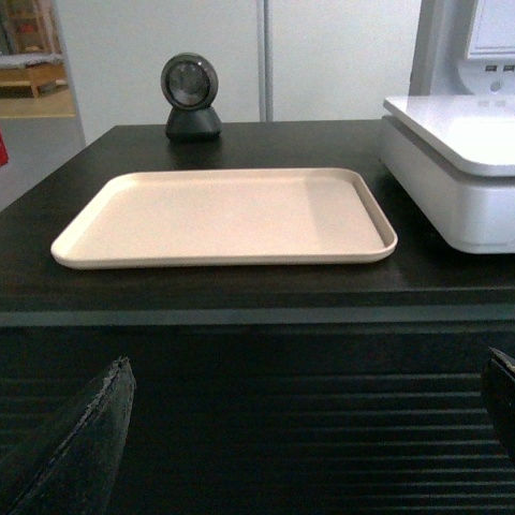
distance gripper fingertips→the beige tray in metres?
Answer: 0.364
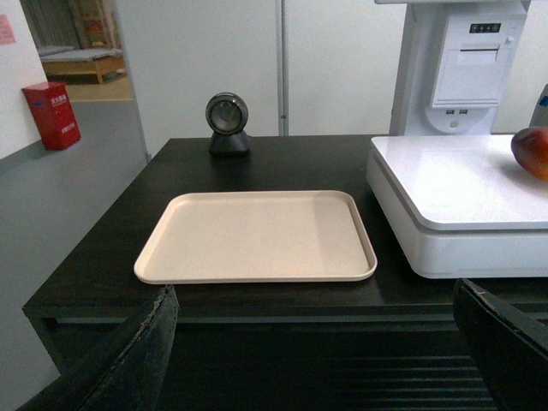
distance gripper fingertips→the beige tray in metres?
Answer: 0.405
